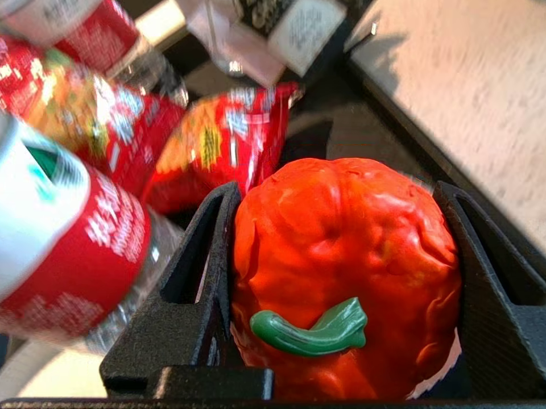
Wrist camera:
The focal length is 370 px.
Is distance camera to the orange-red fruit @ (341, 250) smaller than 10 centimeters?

yes

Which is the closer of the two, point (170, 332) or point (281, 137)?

point (170, 332)

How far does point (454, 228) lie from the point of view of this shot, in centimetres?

approximately 8.6 centimeters

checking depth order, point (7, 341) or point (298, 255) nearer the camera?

point (298, 255)

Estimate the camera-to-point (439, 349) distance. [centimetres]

approximately 7.9 centimeters

